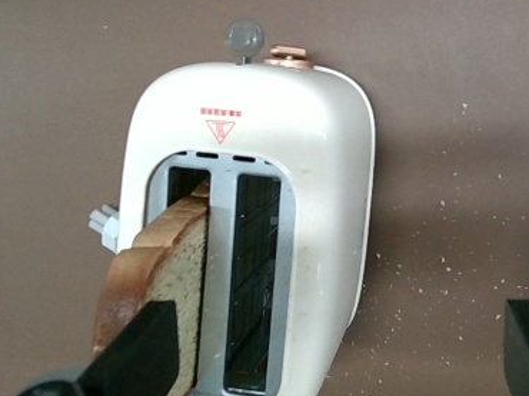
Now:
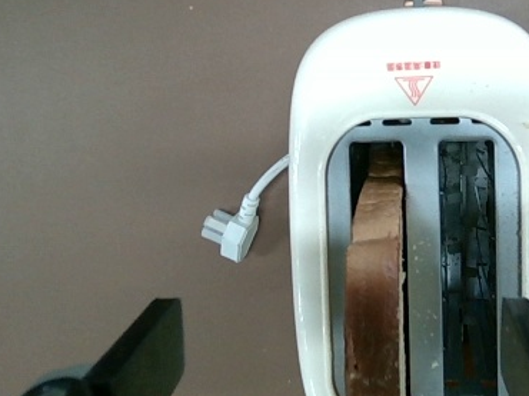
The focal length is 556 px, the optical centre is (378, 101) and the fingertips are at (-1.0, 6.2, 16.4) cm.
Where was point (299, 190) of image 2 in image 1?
[125, 200]
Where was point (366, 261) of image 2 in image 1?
[127, 262]
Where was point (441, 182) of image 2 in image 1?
[240, 207]
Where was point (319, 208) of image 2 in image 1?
[139, 216]
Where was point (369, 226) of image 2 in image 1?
[150, 236]
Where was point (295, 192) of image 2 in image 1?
[122, 200]
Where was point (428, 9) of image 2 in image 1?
[248, 66]
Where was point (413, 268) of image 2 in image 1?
[209, 274]
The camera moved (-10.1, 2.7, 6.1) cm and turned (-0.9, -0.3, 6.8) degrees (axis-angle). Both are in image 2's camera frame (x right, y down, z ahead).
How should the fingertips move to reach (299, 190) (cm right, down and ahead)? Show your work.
Same point in image 1: (125, 200)
Lens distortion: small
With the camera's turn undone = (125, 200) rotated by (0.9, 0.3, -6.8) degrees = (142, 220)
Shift in x = 142 − 299 = -157 px
Pixels from centre = 142 − 378 = -236 px
Depth = (focal length × move right − pixels from centre × move ahead) ÷ shift = (556 × (-10.1) − (-236) × 6.1) ÷ (-157) = (-5615.6 − (-1439.6)) ÷ (-157) = -4176 ÷ (-157) = 26.6 cm
Right of the camera = (x − centre x) × depth ÷ focal length = (299 − 378) × 26.6 ÷ 556 = -3.8 cm
Down from the camera = (y − centre y) × depth ÷ focal length = (190 − 101) × 26.6 ÷ 556 = 4.3 cm
Offset = (right, down, depth) − fingertips = (-3.8, 4.3, 26.6) − (-1.0, 6.2, 16.4) = (-2.8, -1.9, 10.2) cm
Between the fingers? no
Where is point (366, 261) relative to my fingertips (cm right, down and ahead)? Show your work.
Same point in image 1: (127, 262)
Lens distortion: small
With the camera's turn undone = (127, 262) rotated by (0.9, 0.3, -6.8) degrees = (152, 280)
Shift in x = 152 − 366 = -214 px
Pixels from centre = 152 − 378 = -226 px
Depth = (focal length × move right − pixels from centre × move ahead) ÷ shift = (556 × (-10.1) − (-226) × 6.1) ÷ (-214) = (-5615.6 − (-1378.6)) ÷ (-214) = -4237 ÷ (-214) = 19.8 cm
Right of the camera = (x − centre x) × depth ÷ focal length = (366 − 378) × 19.8 ÷ 556 = -0.4 cm
Down from the camera = (y − centre y) × depth ÷ focal length = (261 − 101) × 19.8 ÷ 556 = 5.7 cm
Offset = (right, down, depth) − fingertips = (-0.4, 5.7, 19.8) − (-1.0, 6.2, 16.4) = (0.6, -0.5, 3.4) cm
Between the fingers? no
